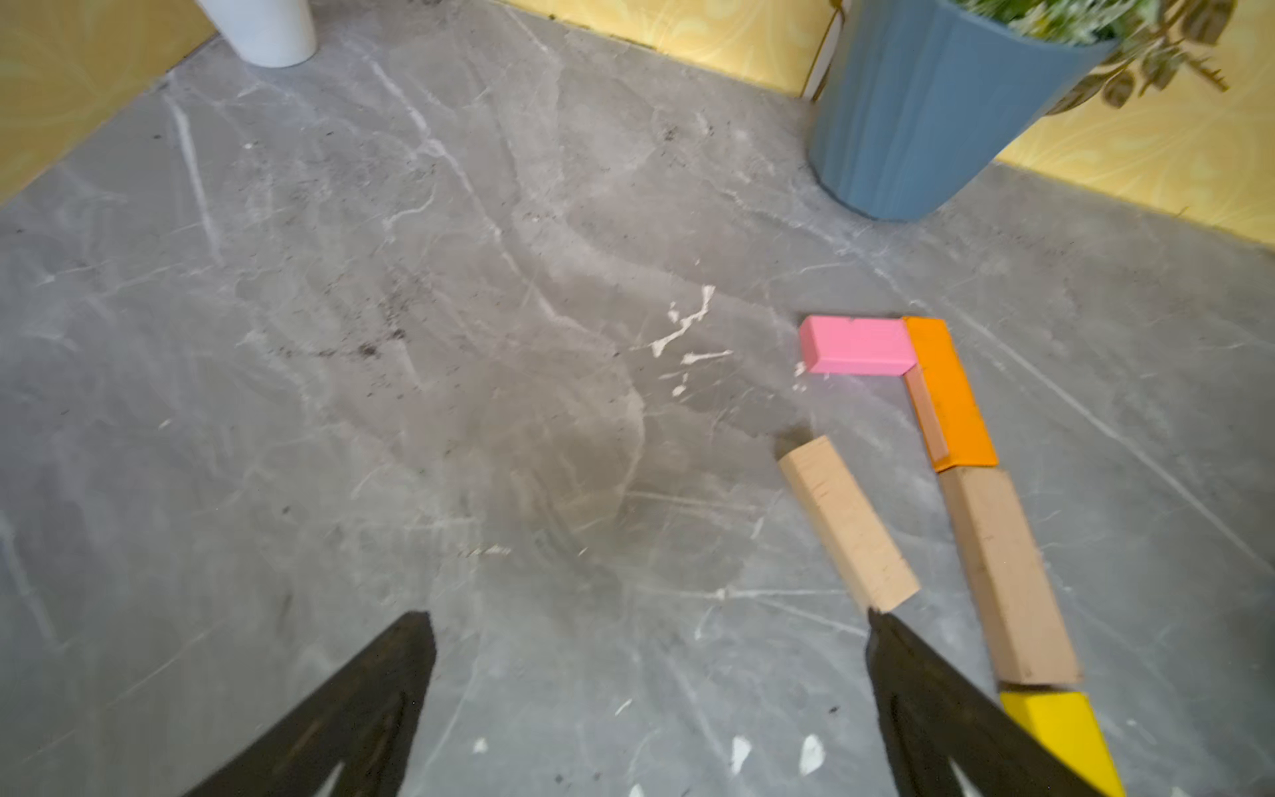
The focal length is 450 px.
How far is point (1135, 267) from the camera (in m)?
0.345
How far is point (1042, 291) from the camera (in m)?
0.318
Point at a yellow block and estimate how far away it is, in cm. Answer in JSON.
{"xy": [1056, 715], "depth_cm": 18.3}
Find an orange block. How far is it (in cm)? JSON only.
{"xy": [958, 443], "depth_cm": 23.5}
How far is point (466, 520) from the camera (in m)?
0.197
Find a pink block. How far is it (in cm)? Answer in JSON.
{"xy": [865, 347], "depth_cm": 25.3}
